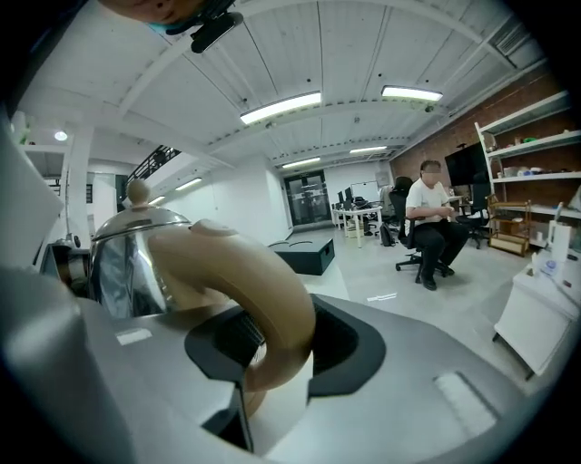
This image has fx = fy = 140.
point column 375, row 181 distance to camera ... 4448 millimeters
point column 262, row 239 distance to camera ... 4059 millimeters
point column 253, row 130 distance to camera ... 2350 millimeters
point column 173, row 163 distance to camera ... 2816 millimeters
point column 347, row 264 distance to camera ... 2135 millimeters
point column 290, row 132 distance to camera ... 2883 millimeters
